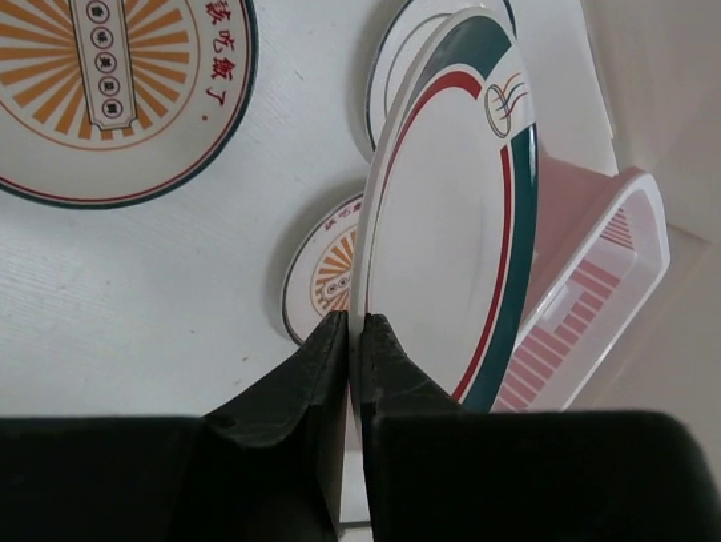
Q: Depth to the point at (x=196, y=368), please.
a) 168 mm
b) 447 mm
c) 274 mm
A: b)
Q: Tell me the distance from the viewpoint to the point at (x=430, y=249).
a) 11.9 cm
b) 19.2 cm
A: b)
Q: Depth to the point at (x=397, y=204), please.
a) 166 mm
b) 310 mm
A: a)
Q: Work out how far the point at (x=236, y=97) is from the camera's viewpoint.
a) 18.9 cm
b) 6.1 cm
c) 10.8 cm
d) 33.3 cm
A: d)
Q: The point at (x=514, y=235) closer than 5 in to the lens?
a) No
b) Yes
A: a)
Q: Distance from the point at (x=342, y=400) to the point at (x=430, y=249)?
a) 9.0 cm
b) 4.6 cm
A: a)
